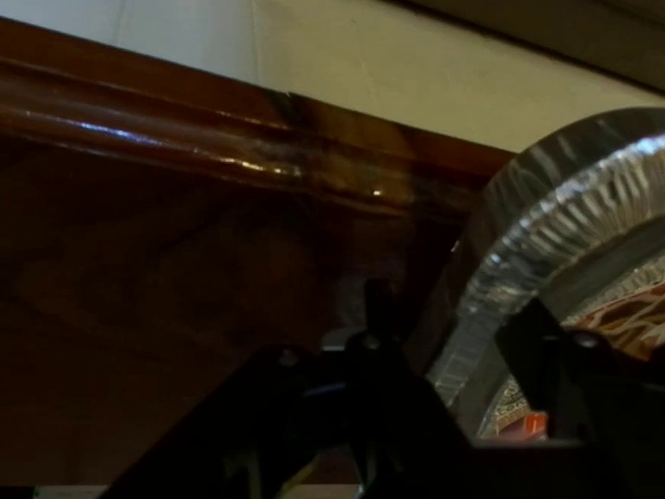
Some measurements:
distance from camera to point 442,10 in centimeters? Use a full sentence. In camera coordinates, point 442,10 has a depth of 53.6 cm.
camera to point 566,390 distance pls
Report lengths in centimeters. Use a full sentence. In camera coordinates, point 566,390 has a depth of 12.0 cm.
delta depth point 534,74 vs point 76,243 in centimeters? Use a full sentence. Subtracting the depth of point 76,243 from that of point 534,74 gives 36.3 cm.
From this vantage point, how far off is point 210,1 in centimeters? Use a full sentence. In this image, the depth of point 210,1 is roughly 40.8 cm.
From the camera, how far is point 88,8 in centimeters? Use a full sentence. From the viewpoint of this photo, point 88,8 is 34.6 cm away.
